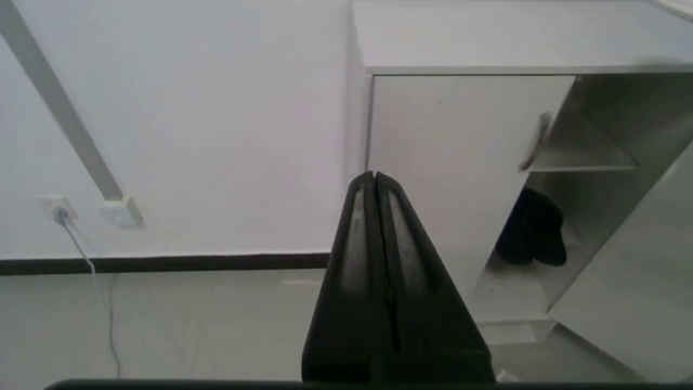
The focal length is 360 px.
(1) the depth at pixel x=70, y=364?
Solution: About 85.8 cm.
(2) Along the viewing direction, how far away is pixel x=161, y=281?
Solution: About 100.0 cm.
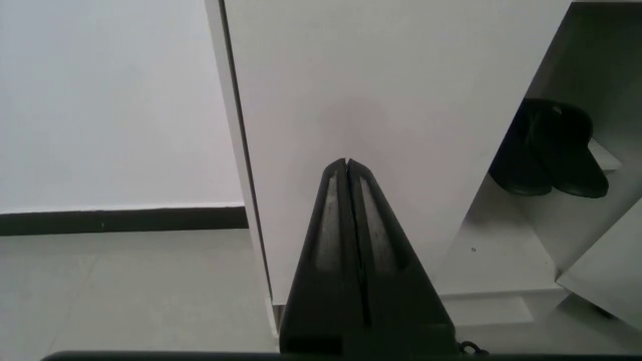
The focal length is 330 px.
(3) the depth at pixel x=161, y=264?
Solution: About 66.6 cm.
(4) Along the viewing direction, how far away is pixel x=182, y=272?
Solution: About 65.5 cm.
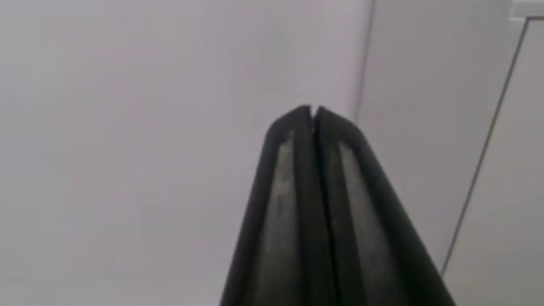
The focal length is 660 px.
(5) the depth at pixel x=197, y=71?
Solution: About 63.2 cm.
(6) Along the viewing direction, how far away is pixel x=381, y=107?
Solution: About 57.6 cm.
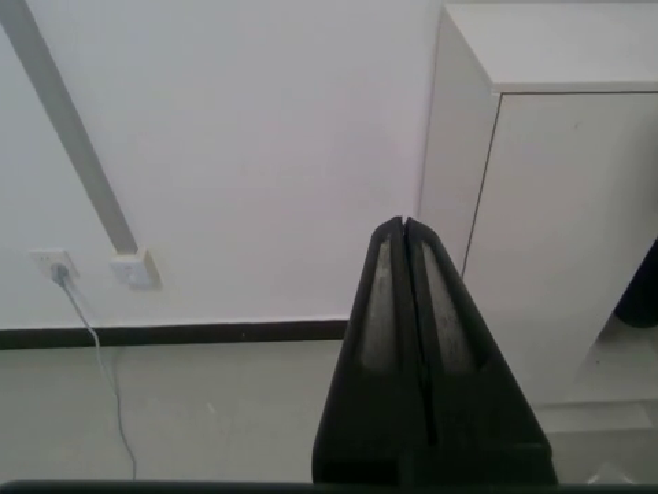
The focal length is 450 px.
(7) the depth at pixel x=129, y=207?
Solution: About 80.3 cm.
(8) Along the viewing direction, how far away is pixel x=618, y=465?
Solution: About 83.0 cm.
